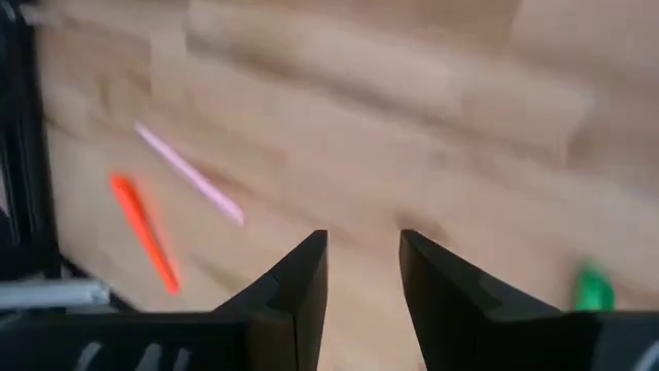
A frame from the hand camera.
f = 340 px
After turning this image 90 degrees to the right, is the red-orange pen at (125, 190) in the top or bottom half?
[A] top
[B] bottom
[A]

Suppose a sheet of paper hides the photo's left half. Would most of the red-orange pen at (125, 190) be hidden?
[A] yes
[B] no
[A]

Is a rightward sweep from the image centre the one that risks meeting the pale pink pen at (222, 202)?
[A] yes
[B] no
[B]

